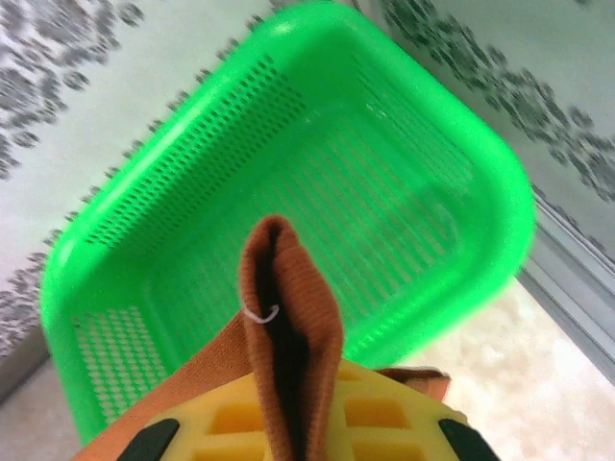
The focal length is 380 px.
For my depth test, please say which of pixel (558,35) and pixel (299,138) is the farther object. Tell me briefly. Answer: For pixel (558,35) versus pixel (299,138), the deeper object is pixel (299,138).
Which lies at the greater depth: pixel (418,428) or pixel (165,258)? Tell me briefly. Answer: Of pixel (418,428) and pixel (165,258), the one sitting further away is pixel (165,258).
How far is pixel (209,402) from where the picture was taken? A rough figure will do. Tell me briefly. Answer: The distance from the camera to pixel (209,402) is 69 mm.
